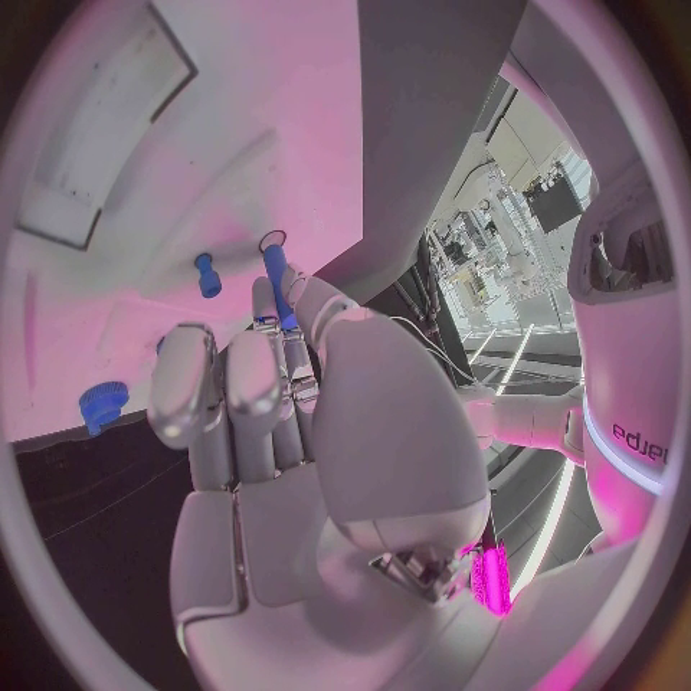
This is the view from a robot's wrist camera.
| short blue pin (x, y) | (206, 272) |
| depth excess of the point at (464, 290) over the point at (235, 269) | 115.1 inches |
